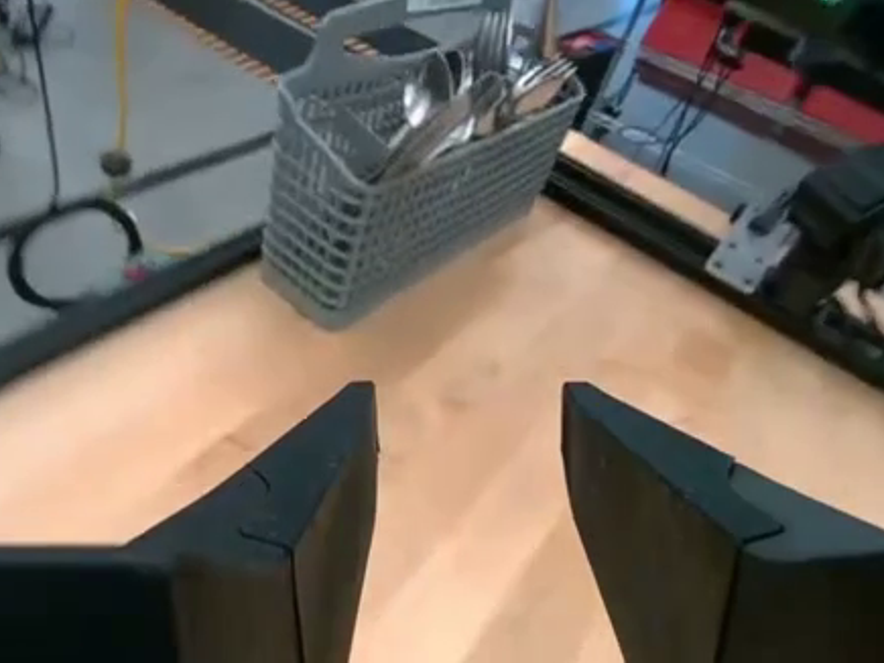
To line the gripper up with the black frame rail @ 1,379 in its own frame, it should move 25.3 cm left and 11.9 cm down.
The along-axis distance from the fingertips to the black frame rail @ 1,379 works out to 25.1 cm.
